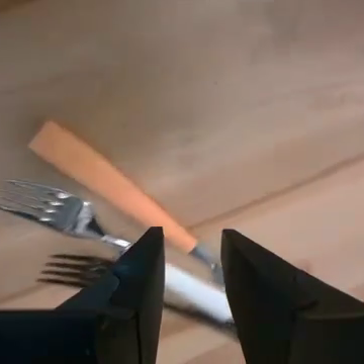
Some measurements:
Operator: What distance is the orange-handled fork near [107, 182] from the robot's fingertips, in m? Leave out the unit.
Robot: 0.085
